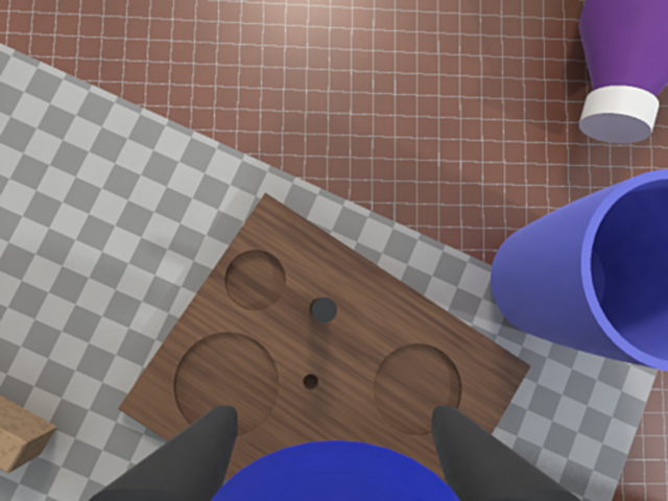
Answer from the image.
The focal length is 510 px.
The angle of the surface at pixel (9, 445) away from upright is 90°.
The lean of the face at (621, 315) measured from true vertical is 4°.
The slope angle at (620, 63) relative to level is 49°.
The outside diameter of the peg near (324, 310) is 0.9cm.
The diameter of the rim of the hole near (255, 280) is 2.8cm.
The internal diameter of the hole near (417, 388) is 4.1cm.
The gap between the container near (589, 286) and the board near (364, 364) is 1.2cm.
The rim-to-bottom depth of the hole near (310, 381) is 0.6cm.
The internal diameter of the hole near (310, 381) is 0.7cm.
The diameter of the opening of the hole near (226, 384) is 4.7cm.
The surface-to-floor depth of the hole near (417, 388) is 0.4cm.
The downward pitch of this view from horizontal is 83°.
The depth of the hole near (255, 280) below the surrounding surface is 0.5cm.
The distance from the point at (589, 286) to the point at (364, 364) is 10.6cm.
